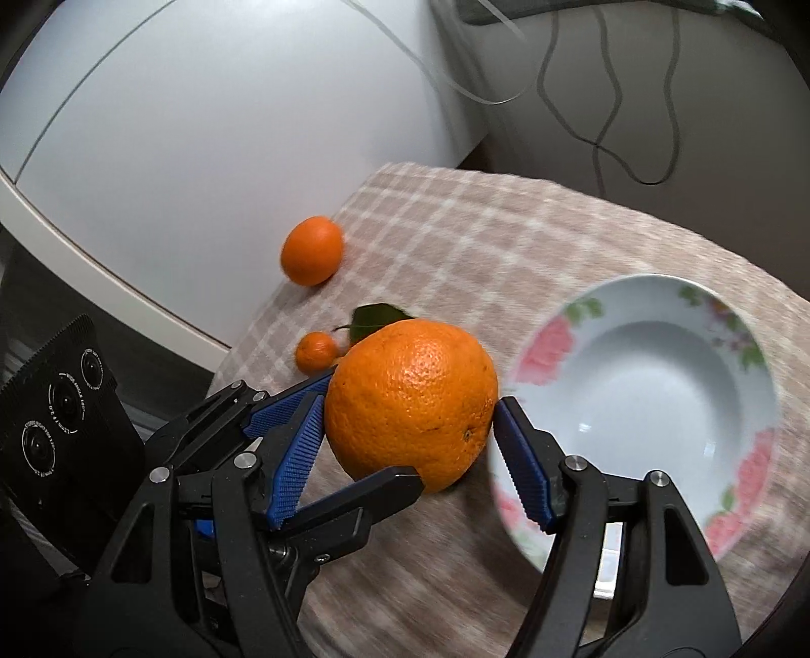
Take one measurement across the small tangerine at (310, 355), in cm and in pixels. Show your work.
Real size ≈ 4.0 cm
Edges: (295, 365), (335, 340)
Size in the image = √((335 - 295)² + (365 - 340)²) = 47 px
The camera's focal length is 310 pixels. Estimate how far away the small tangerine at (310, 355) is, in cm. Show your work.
Distance = focal length × real size / size in the image = 310 × 4.0 / 47 = 26.4 cm
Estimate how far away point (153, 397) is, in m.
0.403
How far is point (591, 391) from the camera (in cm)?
15.7
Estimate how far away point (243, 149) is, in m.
0.293
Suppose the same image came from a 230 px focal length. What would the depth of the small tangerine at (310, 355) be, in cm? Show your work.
Distance = focal length × real size / size in the image = 230 × 4.0 / 47 = 19.6 cm
